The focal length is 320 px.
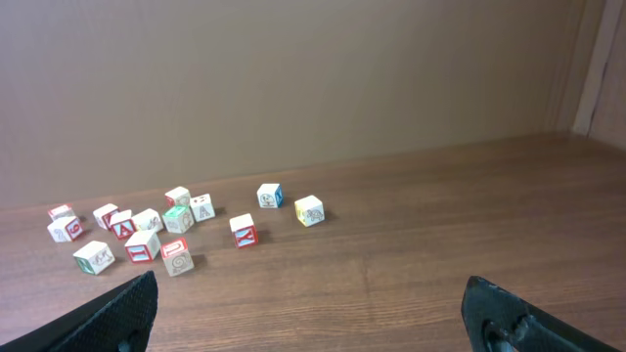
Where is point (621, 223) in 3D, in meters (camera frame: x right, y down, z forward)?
(0.371, 0.057, 0.374)

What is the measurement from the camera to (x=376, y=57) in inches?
22.04

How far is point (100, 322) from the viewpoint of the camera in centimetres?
7.0

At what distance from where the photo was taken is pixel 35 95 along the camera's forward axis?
56.1 cm

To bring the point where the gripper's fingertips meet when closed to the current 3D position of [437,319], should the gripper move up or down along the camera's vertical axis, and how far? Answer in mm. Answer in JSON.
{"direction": "down", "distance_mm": 98}

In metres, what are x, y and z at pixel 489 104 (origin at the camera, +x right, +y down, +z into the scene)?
(0.346, -0.137, 0.608)

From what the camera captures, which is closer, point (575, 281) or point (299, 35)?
point (575, 281)

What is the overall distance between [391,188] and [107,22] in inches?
21.26

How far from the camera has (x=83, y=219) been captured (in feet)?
1.861

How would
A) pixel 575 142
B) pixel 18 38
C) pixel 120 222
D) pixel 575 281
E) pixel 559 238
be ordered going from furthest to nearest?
pixel 575 142, pixel 18 38, pixel 120 222, pixel 559 238, pixel 575 281

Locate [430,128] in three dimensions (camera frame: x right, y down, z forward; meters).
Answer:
(0.239, -0.092, 0.625)

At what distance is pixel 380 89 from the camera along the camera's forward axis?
586 mm

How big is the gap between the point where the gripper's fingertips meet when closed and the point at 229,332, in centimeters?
25.7

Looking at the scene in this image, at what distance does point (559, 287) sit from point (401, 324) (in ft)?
0.526

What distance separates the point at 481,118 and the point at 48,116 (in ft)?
2.693

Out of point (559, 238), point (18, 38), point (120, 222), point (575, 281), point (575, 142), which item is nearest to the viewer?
point (575, 281)

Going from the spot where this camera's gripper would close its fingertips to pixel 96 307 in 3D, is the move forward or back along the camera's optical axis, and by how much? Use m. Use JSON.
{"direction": "back", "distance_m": 0.024}

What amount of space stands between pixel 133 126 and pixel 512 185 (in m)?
0.660

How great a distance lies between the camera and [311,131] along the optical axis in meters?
0.616

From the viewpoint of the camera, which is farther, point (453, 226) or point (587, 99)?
point (587, 99)

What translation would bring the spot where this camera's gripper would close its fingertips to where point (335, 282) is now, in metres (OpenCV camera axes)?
(0.028, 0.083, 0.255)

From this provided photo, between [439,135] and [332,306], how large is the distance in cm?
44.5

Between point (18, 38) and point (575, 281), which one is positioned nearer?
point (575, 281)

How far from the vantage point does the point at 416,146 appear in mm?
641

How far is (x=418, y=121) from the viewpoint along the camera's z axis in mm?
618

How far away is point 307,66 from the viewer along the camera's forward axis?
22.12 inches

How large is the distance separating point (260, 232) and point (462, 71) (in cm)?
45.9
